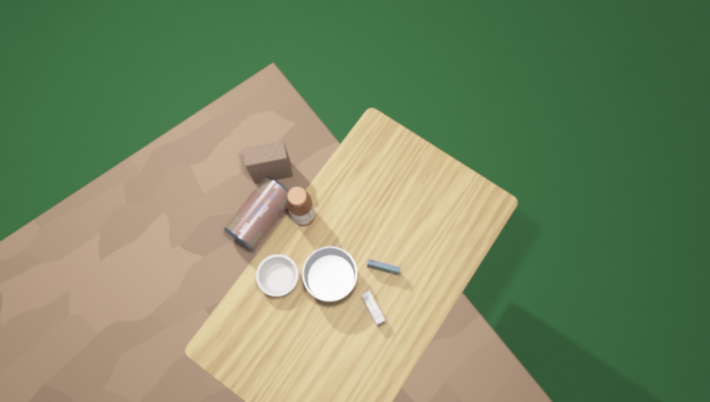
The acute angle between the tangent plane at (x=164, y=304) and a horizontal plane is 0°.
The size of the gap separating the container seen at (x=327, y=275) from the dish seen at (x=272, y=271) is 0.5 in.
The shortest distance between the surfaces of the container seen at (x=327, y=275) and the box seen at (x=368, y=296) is 0.7 in.
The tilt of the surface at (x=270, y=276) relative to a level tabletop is 0°.
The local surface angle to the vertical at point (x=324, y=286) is 90°.
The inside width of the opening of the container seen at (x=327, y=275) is 3.4 in.
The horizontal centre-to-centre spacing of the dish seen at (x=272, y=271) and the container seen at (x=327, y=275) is 3.7 in.
